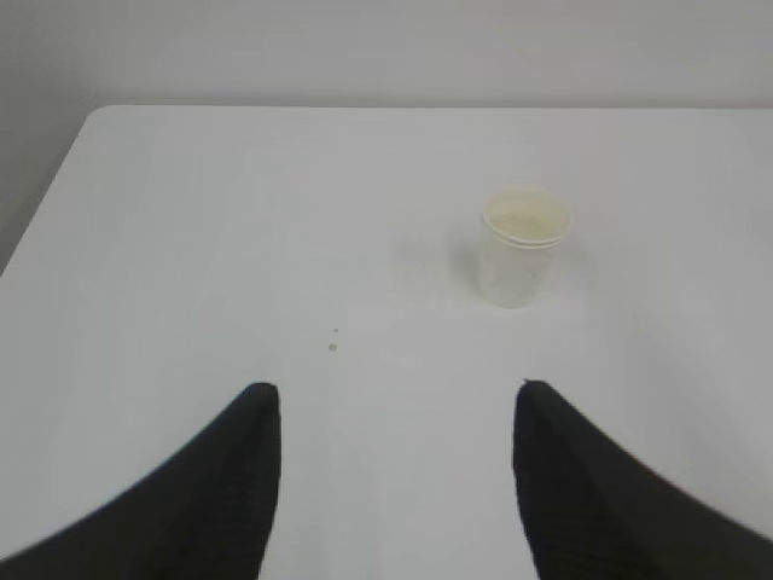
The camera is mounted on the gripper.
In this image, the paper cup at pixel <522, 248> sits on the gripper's right.
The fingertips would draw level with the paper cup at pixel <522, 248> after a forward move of 33.8 centimetres.
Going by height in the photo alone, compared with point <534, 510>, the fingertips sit higher.
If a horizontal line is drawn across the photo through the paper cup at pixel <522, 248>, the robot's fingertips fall below it.
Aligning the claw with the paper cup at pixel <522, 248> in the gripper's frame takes 10.2 centimetres to the right and 7.7 centimetres down.
